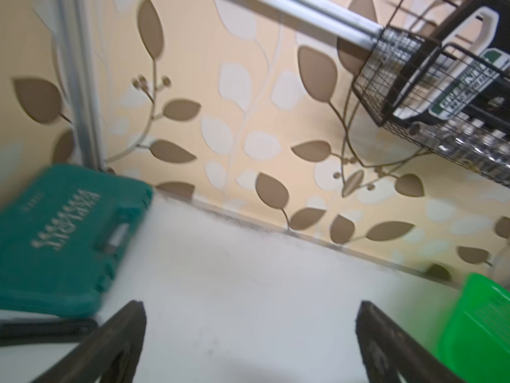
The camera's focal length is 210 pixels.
How much approach distance remains between the fingertips and the teal tool case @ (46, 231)? A rough figure will do. Reply in plain English. Projected onto the approach axis, the distance from the fingertips to the teal tool case comes to 20 cm.
Could you tell me how far to the left or right the teal tool case is from the fingers? A rough figure will do. Reply in plain English. The lateral offset of the teal tool case from the gripper fingertips is 31 cm left.
